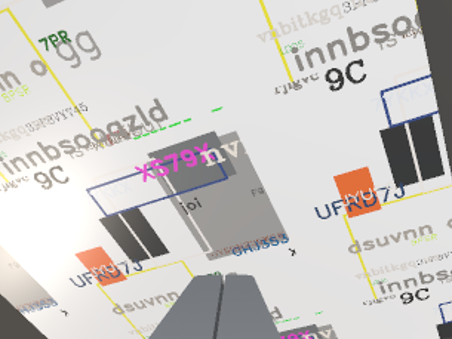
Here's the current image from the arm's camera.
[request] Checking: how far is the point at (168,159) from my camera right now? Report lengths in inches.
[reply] I'd estimate 7.0in.
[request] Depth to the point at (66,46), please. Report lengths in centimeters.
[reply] The depth is 15.5cm.
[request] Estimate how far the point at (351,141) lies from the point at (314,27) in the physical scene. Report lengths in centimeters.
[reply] It comes to 4.5cm.
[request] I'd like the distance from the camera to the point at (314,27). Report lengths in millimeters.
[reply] Roughly 143mm.
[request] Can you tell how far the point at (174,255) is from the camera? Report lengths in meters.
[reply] The depth is 0.207m.
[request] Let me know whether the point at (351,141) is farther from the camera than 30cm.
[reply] no
